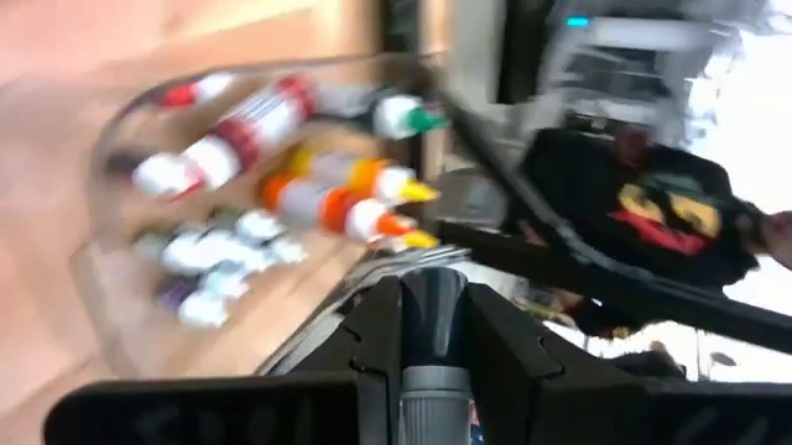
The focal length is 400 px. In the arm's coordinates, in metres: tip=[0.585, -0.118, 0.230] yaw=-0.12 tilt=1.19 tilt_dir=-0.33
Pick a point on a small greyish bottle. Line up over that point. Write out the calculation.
Small greyish bottle: at (434, 371)
Going straight down, the gripper lands at: (7, 184)
Offset right in the picture ≈ -0.027 m (measured parallel to the ground, though from here the point appears right of the landing spot)
Offset up in the picture ≈ 0.005 m (measured parallel to the ground, though from here the point appears below the landing spot)
Picture right, in the arm's axes = (cos(yaw), sin(yaw)) = (cos(-0.12), sin(-0.12)) = (0.993, -0.120)
Picture up, in the arm's axes = (-sin(yaw), cos(yaw)) = (0.120, 0.993)
Move = offset right × picture right + offset up × picture up = -0.027 × (0.993, -0.120) + 0.005 × (0.120, 0.993) = (-0.026, 0.008) m
Target = tip + move = (0.585, -0.118) + (-0.026, 0.008) = (0.559, -0.110) m
Distance to move = √((-0.026)² + 0.008²) = 0.027 m
Already lined up (within 0.02 m)? 0.027 ≥ 0.02, so no
